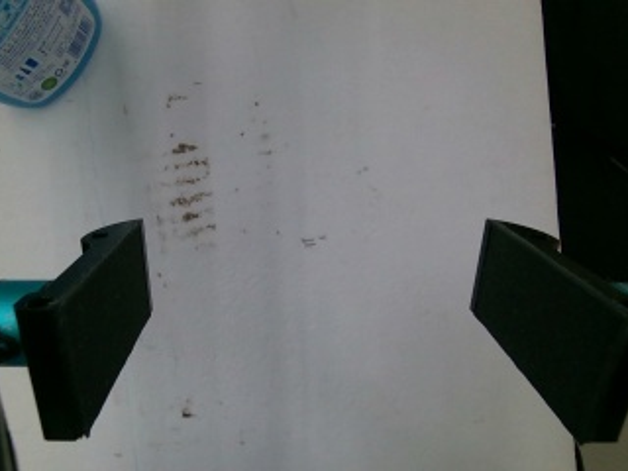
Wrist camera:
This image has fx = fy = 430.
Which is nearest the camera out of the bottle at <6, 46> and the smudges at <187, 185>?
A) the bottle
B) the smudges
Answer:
A)
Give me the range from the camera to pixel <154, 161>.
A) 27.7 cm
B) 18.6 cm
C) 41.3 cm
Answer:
A)
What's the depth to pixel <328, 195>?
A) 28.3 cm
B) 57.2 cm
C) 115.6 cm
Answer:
A)
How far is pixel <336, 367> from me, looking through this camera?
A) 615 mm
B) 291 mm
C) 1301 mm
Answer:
B)
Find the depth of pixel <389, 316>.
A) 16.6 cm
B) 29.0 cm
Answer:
B)
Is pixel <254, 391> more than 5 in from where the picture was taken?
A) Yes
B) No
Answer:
A)
